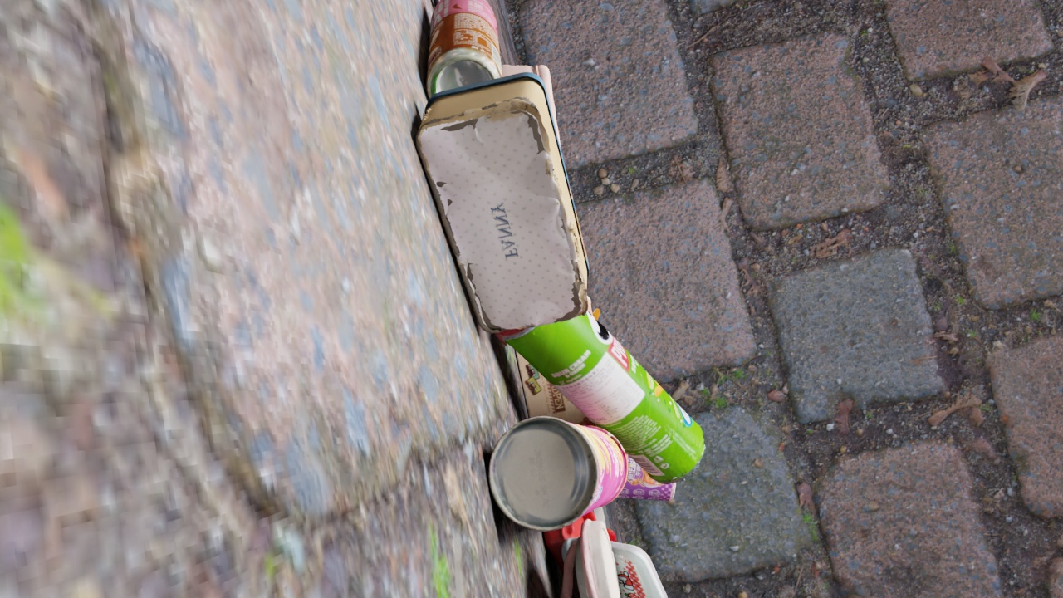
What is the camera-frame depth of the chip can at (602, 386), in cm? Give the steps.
Edges: (544, 324), (696, 466)
Physical size parallel to the image plane ≈ 18.5 cm
Size in the image = √((696 − 544)² + (466 − 324)²) = 208 px
Focal length ≈ 760 px
Distance from the camera = focal length × physical size ÷ size in the image = 760 × 18.5 ÷ 208 = 67.6 cm
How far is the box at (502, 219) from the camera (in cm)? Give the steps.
Edges: (474, 84), (531, 326)
Physical size parallel to the image plane ≈ 17.1 cm
Size in the image = √((531 − 474)² + (326 − 84)²) = 249 px
Distance from the camera = focal length × physical size ÷ size in the image = 760 × 17.1 ÷ 249 = 52.2 cm
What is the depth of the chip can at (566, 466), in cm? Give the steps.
Edges: (488, 473), (627, 473)
Physical size parallel to the image plane ≈ 10.3 cm
Size in the image = 627 − 488 = 139 px
Distance from the camera = focal length × physical size ÷ size in the image = 760 × 10.3 ÷ 139 = 56.3 cm
